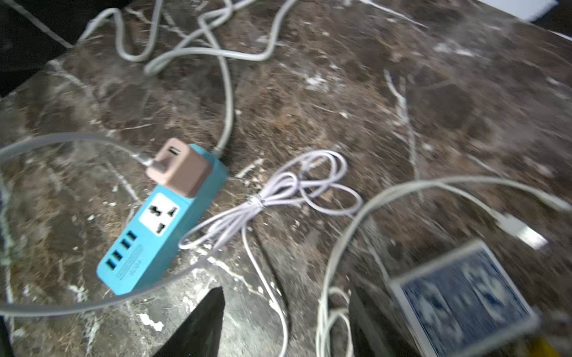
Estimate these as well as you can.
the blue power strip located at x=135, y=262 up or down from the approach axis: Down.
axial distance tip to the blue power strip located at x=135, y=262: 8.2 cm.
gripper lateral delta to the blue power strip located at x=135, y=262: 14.9 cm left.
